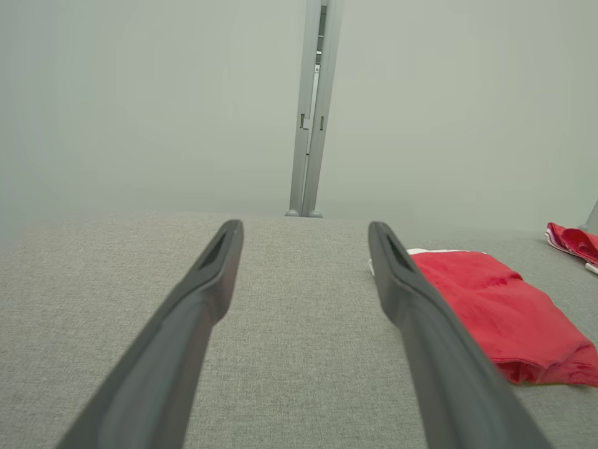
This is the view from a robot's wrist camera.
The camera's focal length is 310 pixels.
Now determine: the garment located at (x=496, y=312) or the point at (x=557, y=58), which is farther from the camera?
point at (x=557, y=58)
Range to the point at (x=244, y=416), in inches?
8.7
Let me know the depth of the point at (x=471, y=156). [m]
0.853
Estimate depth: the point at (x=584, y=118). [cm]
83.3
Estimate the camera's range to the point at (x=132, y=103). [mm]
695
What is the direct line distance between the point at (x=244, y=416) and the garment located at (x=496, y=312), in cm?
24.0
